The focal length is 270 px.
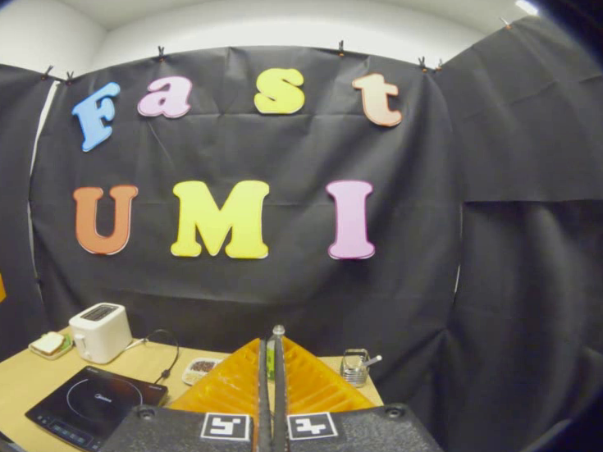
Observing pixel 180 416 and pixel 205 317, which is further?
pixel 205 317

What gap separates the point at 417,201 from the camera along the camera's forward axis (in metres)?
0.930

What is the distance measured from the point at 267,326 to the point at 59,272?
0.954 meters

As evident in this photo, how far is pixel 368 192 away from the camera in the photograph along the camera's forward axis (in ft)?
3.050

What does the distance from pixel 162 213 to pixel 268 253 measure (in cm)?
43.5

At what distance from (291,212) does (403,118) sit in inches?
25.08

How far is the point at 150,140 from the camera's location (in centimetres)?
88.6

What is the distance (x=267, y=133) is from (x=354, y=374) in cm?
96.3

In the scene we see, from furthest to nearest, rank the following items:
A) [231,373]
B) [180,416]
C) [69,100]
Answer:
[69,100] > [231,373] > [180,416]

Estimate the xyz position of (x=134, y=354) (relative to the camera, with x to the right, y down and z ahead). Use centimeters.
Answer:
(-54.0, 48.3, 64.1)

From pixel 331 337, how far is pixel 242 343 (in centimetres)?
33.9

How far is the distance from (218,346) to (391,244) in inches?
30.85

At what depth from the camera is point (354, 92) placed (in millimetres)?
955

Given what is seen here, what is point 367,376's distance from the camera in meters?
0.601

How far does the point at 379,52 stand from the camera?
974 millimetres

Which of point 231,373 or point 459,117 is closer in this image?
point 231,373

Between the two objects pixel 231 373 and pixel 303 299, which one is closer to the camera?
pixel 231 373

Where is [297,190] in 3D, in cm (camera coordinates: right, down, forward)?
(-1.3, -14.3, 93.8)

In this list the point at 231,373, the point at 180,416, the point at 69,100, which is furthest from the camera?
the point at 69,100

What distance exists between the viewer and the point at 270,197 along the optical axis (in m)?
0.934

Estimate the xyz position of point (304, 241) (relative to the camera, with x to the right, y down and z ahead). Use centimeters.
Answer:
(1.2, 6.2, 92.5)

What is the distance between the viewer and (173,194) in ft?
2.976

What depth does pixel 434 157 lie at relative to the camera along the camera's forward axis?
937 millimetres
